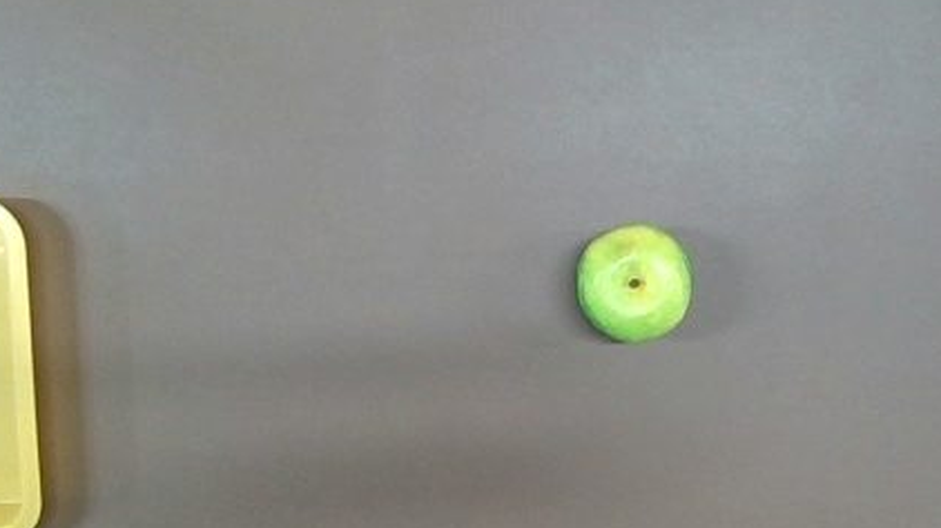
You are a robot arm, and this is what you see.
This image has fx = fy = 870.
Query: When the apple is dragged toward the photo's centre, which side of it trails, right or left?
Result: right
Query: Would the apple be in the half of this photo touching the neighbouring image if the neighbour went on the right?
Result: yes
